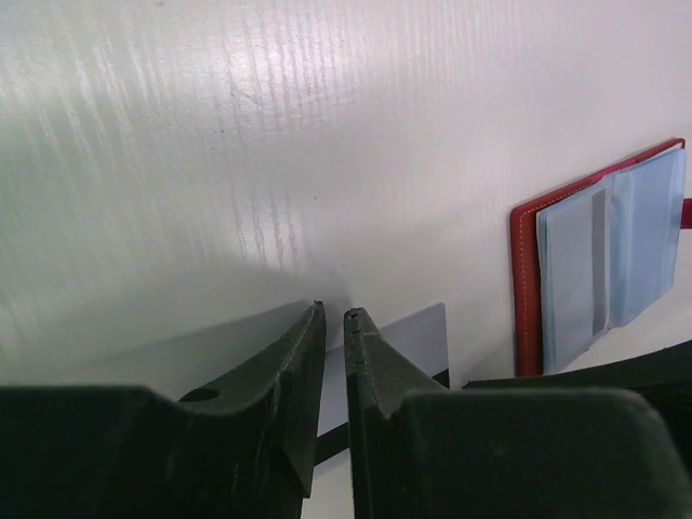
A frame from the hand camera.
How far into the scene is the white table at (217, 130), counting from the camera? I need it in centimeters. 12.2 centimeters
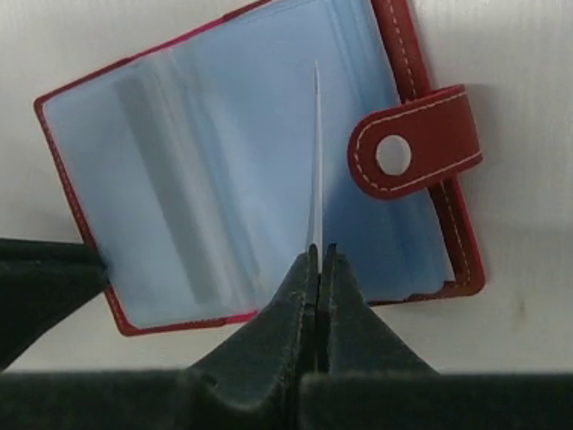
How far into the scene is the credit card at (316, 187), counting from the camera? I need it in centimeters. 18.3 centimeters
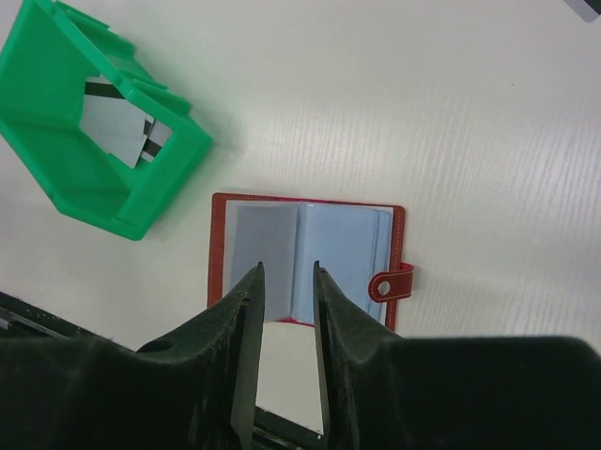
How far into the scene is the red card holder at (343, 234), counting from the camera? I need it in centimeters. 28.3 centimeters
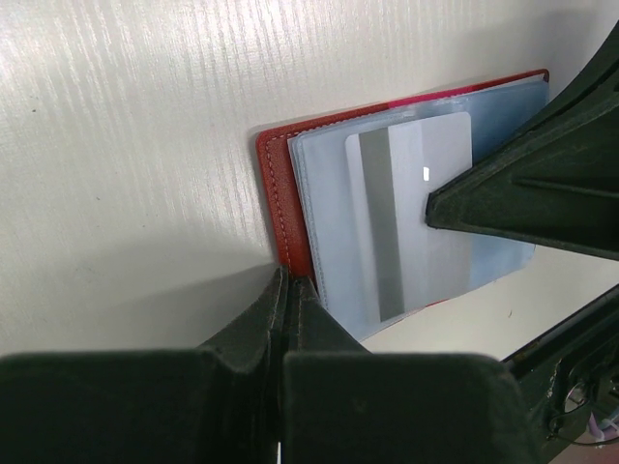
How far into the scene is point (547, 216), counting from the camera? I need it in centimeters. 15.3 centimeters
